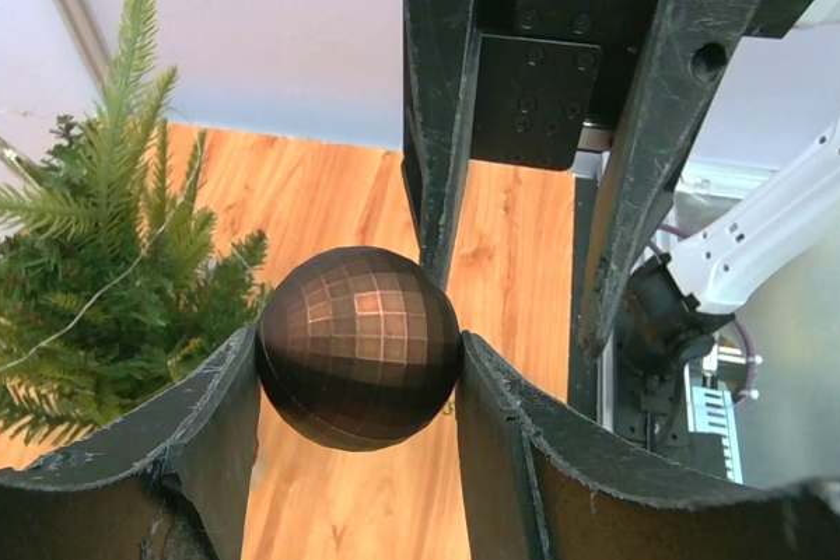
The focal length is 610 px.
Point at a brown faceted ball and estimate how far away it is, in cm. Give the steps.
Pixel: (360, 333)
Endpoints: (286, 277), (430, 421)
Size in pixels = √((430 − 286)² + (421 − 277)²) = 204 px
Physical size ≈ 4.4 cm
Distance from the camera = focal length × physical size ÷ size in pixels = 610 × 4.4 ÷ 204 = 13.2 cm
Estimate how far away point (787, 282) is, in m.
0.70
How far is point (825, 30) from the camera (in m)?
0.64
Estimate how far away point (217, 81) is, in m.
0.88
